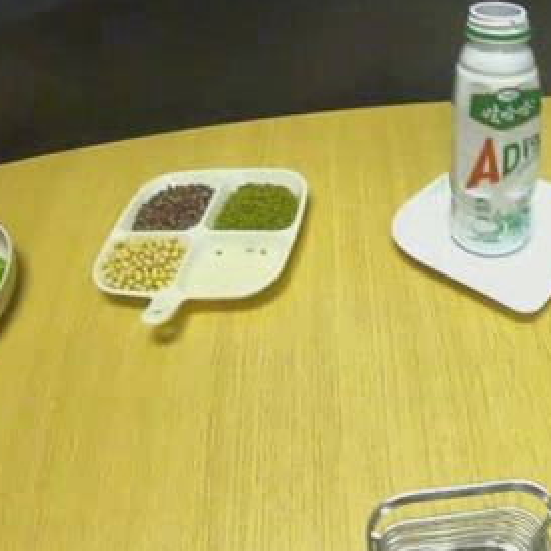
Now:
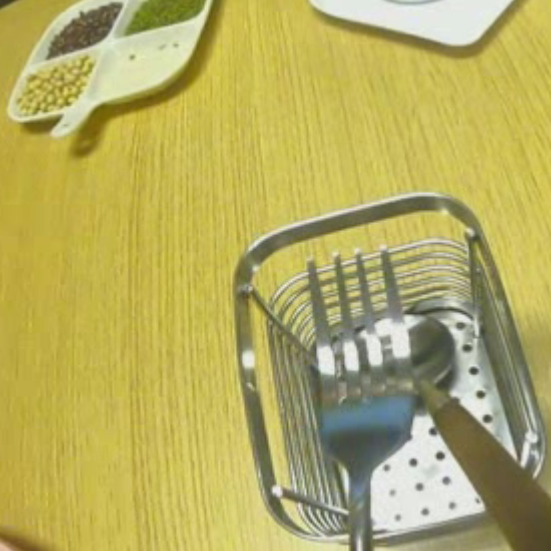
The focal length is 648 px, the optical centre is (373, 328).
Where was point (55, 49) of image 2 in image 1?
[143, 220]
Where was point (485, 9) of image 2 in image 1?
[548, 276]
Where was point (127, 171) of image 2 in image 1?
[208, 370]
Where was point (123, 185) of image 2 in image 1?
[203, 383]
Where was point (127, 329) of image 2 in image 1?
[200, 520]
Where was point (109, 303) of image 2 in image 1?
[184, 492]
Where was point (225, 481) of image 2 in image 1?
out of view
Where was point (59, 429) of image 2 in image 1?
out of view
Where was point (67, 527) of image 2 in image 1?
out of view
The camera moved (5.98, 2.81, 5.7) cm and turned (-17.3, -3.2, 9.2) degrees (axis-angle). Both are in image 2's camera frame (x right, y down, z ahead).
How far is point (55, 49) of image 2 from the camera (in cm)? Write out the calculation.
Same point in image 1: (143, 220)
Lens distortion: too large to triangulate
Depth ≈ 42.2 cm
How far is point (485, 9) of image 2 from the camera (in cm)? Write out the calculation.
Same point in image 1: (548, 276)
Lens distortion: too large to triangulate
Depth ≈ 35.0 cm
